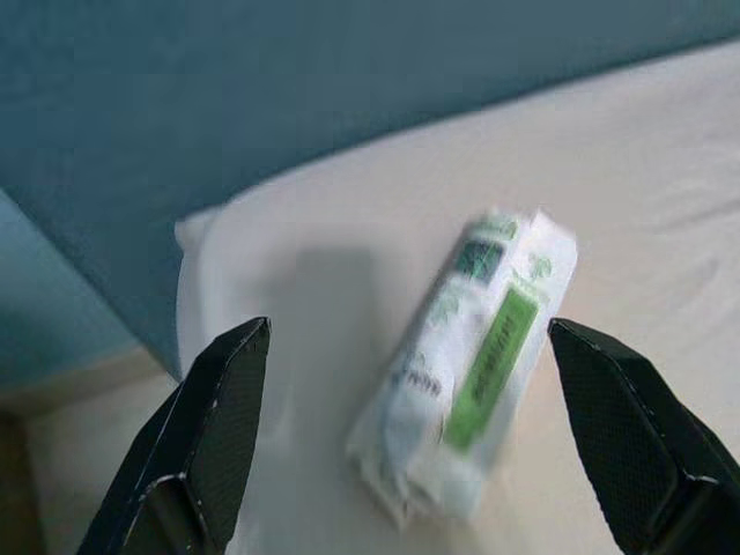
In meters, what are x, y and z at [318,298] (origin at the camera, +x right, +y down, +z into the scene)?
(-0.022, 0.012, 0.205)

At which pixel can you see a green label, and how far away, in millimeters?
(493, 368), 173 millimeters

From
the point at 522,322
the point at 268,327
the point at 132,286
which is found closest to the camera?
the point at 268,327

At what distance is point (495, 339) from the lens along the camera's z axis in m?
0.179

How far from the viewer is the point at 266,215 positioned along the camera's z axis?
0.794 ft

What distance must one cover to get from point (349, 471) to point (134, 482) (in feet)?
0.347

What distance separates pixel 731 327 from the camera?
200 mm

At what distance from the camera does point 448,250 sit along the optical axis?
223mm

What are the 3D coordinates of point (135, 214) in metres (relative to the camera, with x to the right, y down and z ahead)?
(-0.127, -0.030, 0.254)

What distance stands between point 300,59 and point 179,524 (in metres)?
0.214

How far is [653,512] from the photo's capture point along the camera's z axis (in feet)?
0.232

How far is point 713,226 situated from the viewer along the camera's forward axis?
9.62 inches

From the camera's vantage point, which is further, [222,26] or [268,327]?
[222,26]

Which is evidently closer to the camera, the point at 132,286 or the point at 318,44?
the point at 318,44

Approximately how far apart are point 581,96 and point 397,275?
0.214 metres

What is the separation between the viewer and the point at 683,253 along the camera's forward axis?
229 millimetres

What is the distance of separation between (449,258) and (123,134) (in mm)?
164

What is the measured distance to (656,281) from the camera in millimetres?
216
